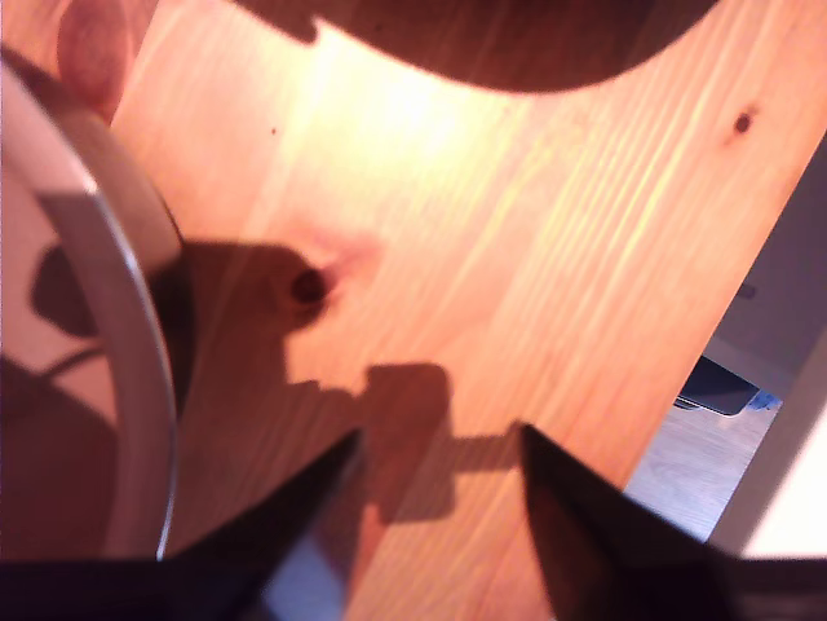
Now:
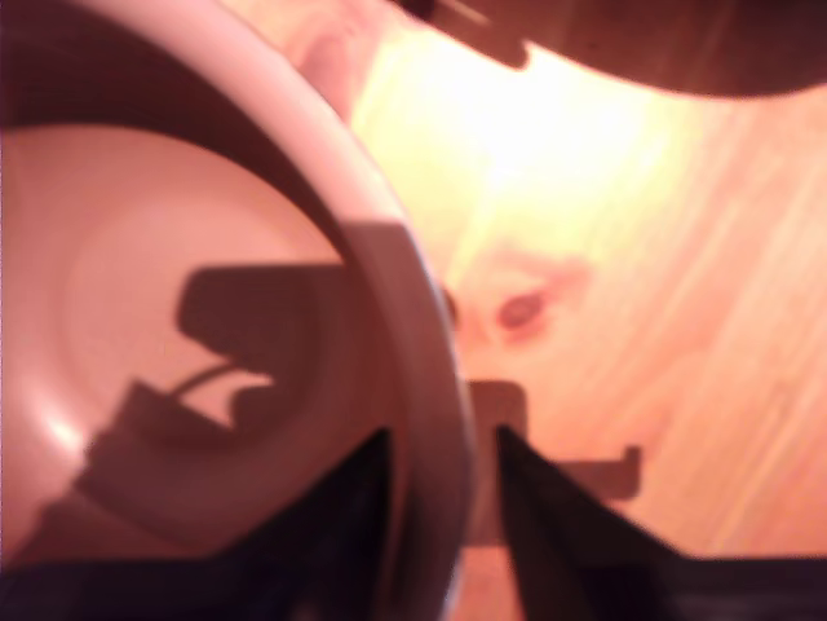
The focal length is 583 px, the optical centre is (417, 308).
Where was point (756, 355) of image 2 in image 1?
[529, 329]
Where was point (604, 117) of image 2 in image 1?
[392, 98]
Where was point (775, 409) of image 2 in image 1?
[545, 378]
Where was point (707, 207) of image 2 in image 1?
[486, 192]
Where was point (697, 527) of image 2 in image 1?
[478, 487]
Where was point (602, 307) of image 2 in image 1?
[393, 283]
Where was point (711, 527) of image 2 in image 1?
[490, 486]
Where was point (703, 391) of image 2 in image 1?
[483, 362]
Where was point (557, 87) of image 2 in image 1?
[346, 65]
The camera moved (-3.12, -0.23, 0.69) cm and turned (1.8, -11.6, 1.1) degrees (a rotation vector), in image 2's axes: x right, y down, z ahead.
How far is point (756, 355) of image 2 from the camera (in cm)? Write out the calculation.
In image 1: (529, 329)
Lens distortion: small
With the camera's turn undone = (529, 329) rotated by (-1.8, 11.6, -1.1) degrees = (659, 346)
Parallax in x = 659 − 756 = -97 px
Pixels from centre = 659 − 417 = 242 px
Depth = (focal length × move right − pixels from centre × move ahead) / parallax = (583 × (-3.12) − 242 × 0.69) / (-97) = (-1818.96 − 166.98) / (-97) = -1985.94 / (-97) = 20.5 cm
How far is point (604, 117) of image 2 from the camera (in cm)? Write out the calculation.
In image 1: (392, 98)
Lens distortion: small
With the camera's turn undone = (392, 98) rotated by (-1.8, 11.6, -1.1) degrees = (507, 116)
Parallax in x = 507 − 604 = -97 px
Pixels from centre = 507 − 417 = 90 px
Depth = (focal length × move right − pixels from centre × move ahead) / parallax = (583 × (-3.12) − 90 × 0.69) / (-97) = (-1818.96 − 62.1) / (-97) = -1881.06 / (-97) = 19.4 cm
